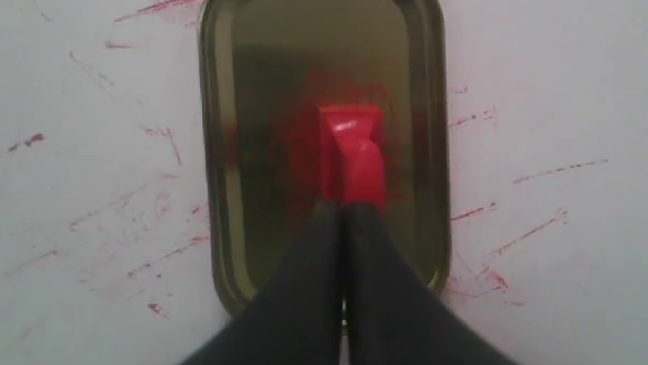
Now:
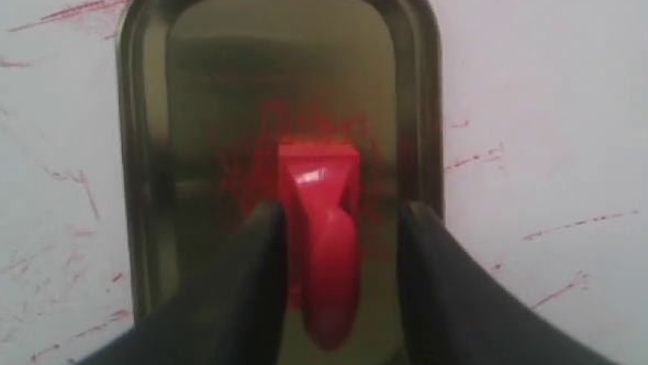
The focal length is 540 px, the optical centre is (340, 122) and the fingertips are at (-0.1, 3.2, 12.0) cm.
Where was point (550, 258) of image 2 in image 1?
[536, 198]
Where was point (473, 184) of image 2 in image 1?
[472, 137]
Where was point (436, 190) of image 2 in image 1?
[443, 144]
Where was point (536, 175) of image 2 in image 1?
[522, 131]
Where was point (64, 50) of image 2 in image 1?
[155, 35]
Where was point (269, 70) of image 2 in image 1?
[311, 49]
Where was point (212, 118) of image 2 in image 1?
[268, 86]
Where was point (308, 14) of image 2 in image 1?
[340, 5]
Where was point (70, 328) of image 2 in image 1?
[159, 250]
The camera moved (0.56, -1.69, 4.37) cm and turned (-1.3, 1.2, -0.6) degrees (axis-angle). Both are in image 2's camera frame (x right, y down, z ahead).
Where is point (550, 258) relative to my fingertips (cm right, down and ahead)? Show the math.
In image 1: (536, 198)
Lens distortion: small
With the camera's turn undone = (536, 198) rotated by (1.3, -1.2, 0.6) degrees = (522, 187)
Parallax in y = 187 - 258 = -71 px
Pixels from centre = 187 - 122 = 65 px
Depth = (focal length · move down - pixels from centre · move ahead) / parallax = (540 · (-1.69) - 65 · 4.37) / (-71) = (-912.6 - 284.05) / (-71) = -1196.65 / (-71) = 16.9 cm
Right of the camera = (x - centre x) · depth / focal length = (550 - 340) · 16.9 / 540 = 6.6 cm
Down from the camera = (y - centre y) · depth / focal length = (258 - 122) · 16.9 / 540 = 4.3 cm
Offset = (right, down, depth) - fingertips = (6.6, 4.3, 16.9) - (-0.1, 3.2, 12.0) = (6.7, 1.1, 4.9) cm
Between the fingers? no
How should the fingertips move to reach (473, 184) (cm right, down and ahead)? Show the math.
In image 1: (472, 137)
Lens distortion: small
With the camera's turn undone = (472, 137) rotated by (1.3, -1.2, 0.6) degrees = (460, 126)
Parallax in y = 126 - 184 = -58 px
Pixels from centre = 126 - 122 = 4 px
Depth = (focal length · move down - pixels from centre · move ahead) / parallax = (540 · (-1.69) - 4 · 4.37) / (-58) = (-912.6 - 17.48) / (-58) = -930.08 / (-58) = 16.0 cm
Right of the camera = (x - centre x) · depth / focal length = (473 - 340) · 16.0 / 540 = 3.9 cm
Down from the camera = (y - centre y) · depth / focal length = (184 - 122) · 16.0 / 540 = 1.8 cm
Offset = (right, down, depth) - fingertips = (3.9, 1.8, 16.0) - (-0.1, 3.2, 12.0) = (4.0, -1.4, 4.0) cm
Between the fingers? no
